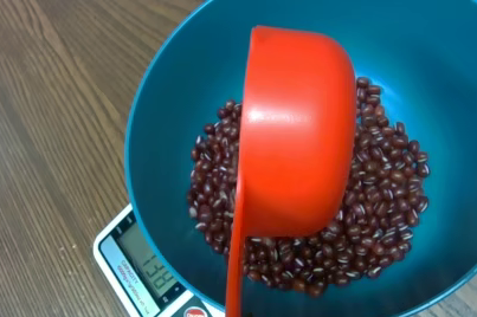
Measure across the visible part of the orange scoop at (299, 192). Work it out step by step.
Real size ≈ 2.8 cm
Edge pixels: (237, 187), (341, 196)
Apparent size = √((341 − 237)² + (196 − 187)²) = 104 px
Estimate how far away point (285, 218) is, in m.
0.103
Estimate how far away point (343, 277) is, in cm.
19.0
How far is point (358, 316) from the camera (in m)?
0.148
